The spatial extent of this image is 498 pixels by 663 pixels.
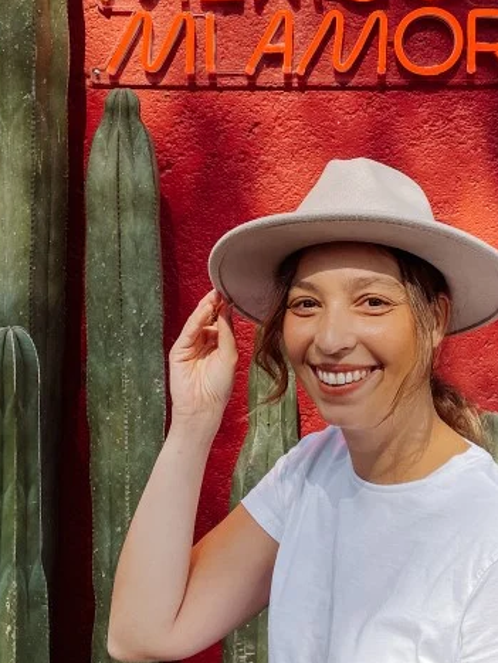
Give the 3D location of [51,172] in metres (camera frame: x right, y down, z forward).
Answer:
(-0.43, -0.35, 2.41)

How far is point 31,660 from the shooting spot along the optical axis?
2.28m

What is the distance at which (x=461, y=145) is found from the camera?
2509mm

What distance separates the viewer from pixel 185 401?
150 centimetres

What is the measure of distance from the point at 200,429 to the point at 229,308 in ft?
0.71

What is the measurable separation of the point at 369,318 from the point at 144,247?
1.11 metres

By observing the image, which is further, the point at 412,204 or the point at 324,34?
the point at 324,34

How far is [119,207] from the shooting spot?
2.36 metres

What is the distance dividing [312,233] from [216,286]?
27cm

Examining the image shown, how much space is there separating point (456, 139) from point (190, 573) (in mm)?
1344

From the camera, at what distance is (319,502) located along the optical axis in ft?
4.71

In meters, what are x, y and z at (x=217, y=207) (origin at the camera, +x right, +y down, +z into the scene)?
(-0.07, -0.29, 2.58)

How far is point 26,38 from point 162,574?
1283 millimetres

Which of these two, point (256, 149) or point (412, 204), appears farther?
point (256, 149)

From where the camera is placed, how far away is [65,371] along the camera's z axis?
260cm

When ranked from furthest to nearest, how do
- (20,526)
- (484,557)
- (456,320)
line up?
1. (20,526)
2. (456,320)
3. (484,557)

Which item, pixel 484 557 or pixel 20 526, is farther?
pixel 20 526

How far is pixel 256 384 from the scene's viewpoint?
2.37m

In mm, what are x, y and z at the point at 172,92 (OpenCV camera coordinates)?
(-177, -551, 2539)

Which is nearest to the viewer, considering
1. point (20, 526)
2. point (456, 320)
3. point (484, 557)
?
point (484, 557)

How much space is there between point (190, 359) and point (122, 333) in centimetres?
89

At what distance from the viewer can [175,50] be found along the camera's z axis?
252 cm

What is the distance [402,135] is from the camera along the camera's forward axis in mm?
2509
